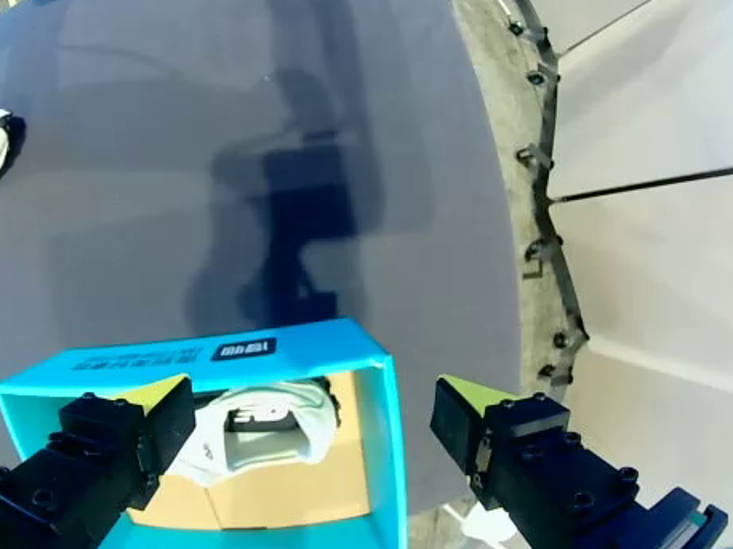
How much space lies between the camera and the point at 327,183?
1.180 ft

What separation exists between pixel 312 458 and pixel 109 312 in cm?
27.8

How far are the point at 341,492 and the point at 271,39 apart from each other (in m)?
0.59

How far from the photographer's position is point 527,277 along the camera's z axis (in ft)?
4.44

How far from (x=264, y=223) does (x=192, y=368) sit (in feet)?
0.57

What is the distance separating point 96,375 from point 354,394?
274 mm

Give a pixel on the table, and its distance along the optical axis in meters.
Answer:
(111,149), 0.292 meters

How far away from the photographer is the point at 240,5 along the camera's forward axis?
31.6 centimetres

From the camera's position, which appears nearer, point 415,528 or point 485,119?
point 485,119

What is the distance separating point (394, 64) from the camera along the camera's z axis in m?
0.37

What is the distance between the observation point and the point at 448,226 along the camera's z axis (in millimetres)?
399

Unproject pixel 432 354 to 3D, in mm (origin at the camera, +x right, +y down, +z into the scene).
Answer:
(83, 98, 404)

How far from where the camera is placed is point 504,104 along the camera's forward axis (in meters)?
1.30

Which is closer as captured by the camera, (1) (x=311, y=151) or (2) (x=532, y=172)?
(1) (x=311, y=151)

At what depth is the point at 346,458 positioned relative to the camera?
1.252ft

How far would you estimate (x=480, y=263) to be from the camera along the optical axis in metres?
0.41

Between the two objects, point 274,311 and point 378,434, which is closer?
point 378,434

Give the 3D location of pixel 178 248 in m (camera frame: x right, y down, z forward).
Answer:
(-0.201, -0.026, 0.323)
